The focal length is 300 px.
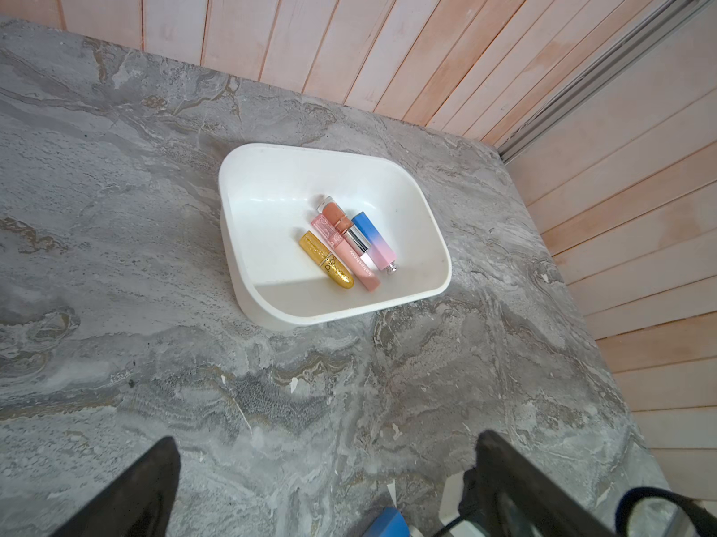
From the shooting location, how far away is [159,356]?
0.216m

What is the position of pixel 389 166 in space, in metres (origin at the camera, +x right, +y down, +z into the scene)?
(0.034, -0.113, 0.366)

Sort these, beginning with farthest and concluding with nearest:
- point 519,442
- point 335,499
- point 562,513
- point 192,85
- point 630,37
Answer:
point 630,37 > point 519,442 > point 192,85 > point 335,499 > point 562,513

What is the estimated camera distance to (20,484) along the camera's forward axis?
0.501 ft

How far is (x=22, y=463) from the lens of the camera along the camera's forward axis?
0.156 metres

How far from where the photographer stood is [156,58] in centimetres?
32.5

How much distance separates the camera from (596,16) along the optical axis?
0.547 metres

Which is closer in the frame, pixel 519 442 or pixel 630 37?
pixel 519 442

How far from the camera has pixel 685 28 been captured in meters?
0.568

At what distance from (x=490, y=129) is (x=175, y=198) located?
0.668 m

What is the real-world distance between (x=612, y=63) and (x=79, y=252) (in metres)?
0.873

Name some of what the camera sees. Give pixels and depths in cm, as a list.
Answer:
- storage box (278, 223): 32.4 cm

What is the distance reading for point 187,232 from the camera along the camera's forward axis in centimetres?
26.6

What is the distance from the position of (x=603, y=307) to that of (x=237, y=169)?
29.77 inches

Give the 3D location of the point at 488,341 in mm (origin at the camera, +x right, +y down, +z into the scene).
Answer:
(177, 96, 440)

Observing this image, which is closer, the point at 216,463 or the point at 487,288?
the point at 216,463

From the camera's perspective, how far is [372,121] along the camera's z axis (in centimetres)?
50.7

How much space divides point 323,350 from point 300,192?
16.7 cm
